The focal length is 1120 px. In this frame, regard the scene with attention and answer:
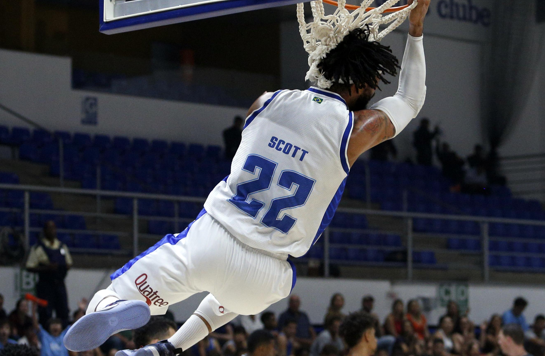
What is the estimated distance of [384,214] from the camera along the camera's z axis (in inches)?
752

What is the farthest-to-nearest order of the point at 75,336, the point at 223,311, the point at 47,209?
the point at 47,209 > the point at 223,311 > the point at 75,336

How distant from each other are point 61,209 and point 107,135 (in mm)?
3187

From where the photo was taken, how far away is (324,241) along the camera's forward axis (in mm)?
18549

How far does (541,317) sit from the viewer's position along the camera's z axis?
58.1 feet

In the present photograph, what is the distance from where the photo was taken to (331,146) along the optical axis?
4.72 m

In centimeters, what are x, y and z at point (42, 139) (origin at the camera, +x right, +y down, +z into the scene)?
(-392, -65, 1912)

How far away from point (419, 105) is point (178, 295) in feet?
4.53

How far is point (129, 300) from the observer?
14.7 feet

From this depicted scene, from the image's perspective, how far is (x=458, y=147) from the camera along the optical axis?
2589 centimetres

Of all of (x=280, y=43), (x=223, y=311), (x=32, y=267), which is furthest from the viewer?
(x=280, y=43)

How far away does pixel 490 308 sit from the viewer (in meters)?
19.6

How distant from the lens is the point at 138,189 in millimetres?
18686

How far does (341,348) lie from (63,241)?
14.1ft

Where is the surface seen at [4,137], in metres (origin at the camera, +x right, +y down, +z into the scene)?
(-4.50, -0.68, 18.86)

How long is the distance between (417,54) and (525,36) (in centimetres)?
2102

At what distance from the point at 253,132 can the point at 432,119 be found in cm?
2113

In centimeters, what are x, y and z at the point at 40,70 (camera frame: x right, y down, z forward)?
(-413, -192, 2004)

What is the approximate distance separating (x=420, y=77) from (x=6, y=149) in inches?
577

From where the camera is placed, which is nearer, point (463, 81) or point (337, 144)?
point (337, 144)

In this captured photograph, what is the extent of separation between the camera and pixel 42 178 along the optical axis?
1857 cm

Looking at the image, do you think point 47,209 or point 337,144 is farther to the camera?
point 47,209

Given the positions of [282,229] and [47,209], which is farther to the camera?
[47,209]
